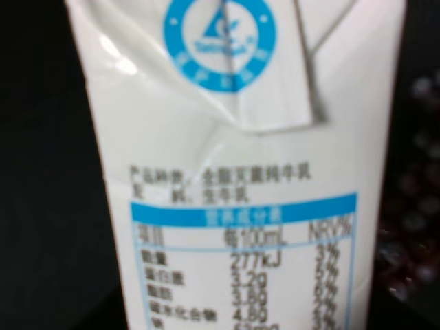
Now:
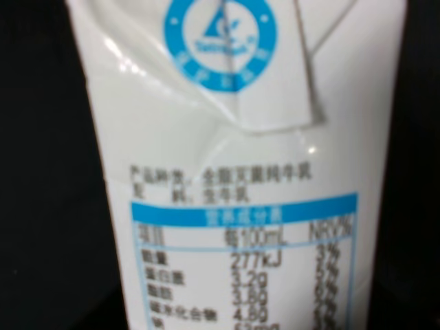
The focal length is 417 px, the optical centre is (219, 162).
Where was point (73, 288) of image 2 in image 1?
[22, 313]
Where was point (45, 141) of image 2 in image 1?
out of view
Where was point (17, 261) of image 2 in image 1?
out of view
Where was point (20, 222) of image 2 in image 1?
out of view
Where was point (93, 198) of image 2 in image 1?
[24, 236]
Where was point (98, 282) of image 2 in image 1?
[41, 304]
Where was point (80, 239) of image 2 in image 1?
[20, 272]
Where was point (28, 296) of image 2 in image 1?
out of view
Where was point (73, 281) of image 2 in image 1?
[21, 307]
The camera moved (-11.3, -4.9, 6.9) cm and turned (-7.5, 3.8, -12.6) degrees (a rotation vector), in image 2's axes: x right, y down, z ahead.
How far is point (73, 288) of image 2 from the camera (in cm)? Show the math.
Match in image 1: (22, 313)
Lens distortion: small
Corrected for the turn = (22, 313) rotated by (7.5, -3.8, 12.6) degrees = (-29, 209)
Parallax in x = -29 − 73 = -102 px
Pixels from centre = -29 − 219 = -248 px
Depth = (focal length × move right − pixels from centre × move ahead) / parallax = (417 × (-11.3) − (-248) × 6.9) / (-102) = (-4712.1 − (-1711.2)) / (-102) = -3000.9 / (-102) = 29.4 cm
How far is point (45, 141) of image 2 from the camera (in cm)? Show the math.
Match in image 1: out of view, so can't triangulate
Estimated depth ≈ 29.4 cm
